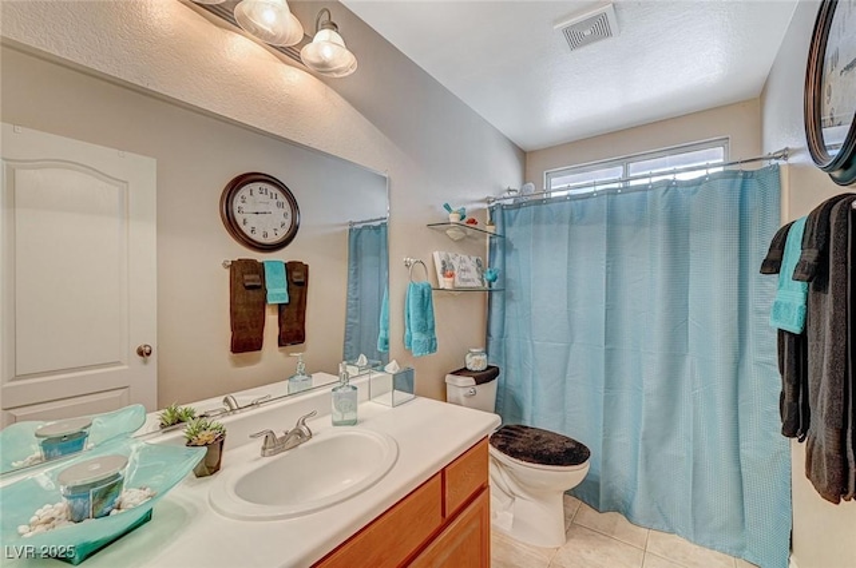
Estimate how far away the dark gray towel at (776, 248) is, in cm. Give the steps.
Edges: (786, 223), (770, 275)
True size ≈ 19.2 cm
Size in pixels = √((786 − 770)² + (275 − 223)²) = 54 px
Focal length ≈ 350 px
Distance = focal length × true size / size in pixels = 350 × 19.2 / 54 = 124.4 cm
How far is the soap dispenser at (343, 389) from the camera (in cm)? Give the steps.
Edges: (344, 362), (344, 426)
True size ≈ 22.7 cm
Size in pixels = 426 − 362 = 64 px
Distance = focal length × true size / size in pixels = 350 × 22.7 / 64 = 124.1 cm
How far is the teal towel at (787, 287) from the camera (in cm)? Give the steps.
Edges: (801, 217), (790, 333)
True size ≈ 36.9 cm
Size in pixels = √((801 − 790)² + (333 − 217)²) = 117 px
Distance = focal length × true size / size in pixels = 350 × 36.9 / 117 = 110.4 cm
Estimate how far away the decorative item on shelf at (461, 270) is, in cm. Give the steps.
Edges: (435, 268), (485, 268)
True size ≈ 30.8 cm
Size in pixels = 485 − 435 = 50 px
Distance = focal length × true size / size in pixels = 350 × 30.8 / 50 = 215.6 cm
